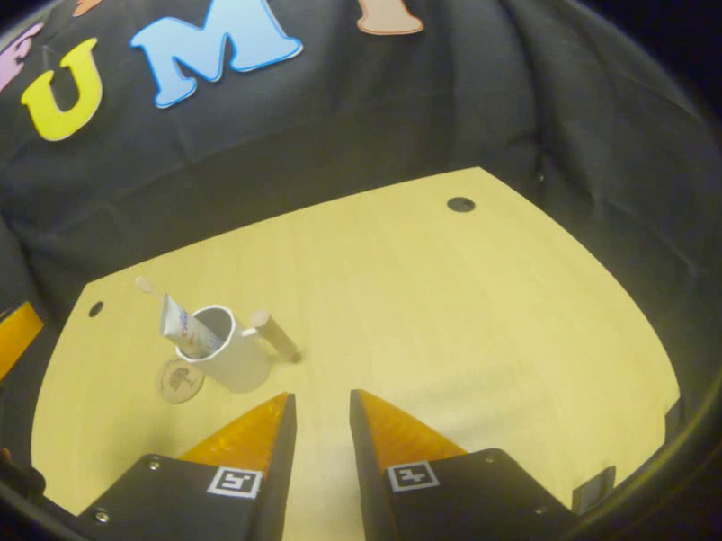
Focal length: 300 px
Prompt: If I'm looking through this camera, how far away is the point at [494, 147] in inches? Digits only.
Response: 26.6

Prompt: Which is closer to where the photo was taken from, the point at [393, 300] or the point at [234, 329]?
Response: point at [234, 329]

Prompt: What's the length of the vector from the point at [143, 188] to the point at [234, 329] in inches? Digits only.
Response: 22.1

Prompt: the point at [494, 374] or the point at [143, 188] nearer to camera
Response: point at [494, 374]

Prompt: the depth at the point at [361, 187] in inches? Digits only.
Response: 26.7

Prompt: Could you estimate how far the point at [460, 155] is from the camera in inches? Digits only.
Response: 27.2

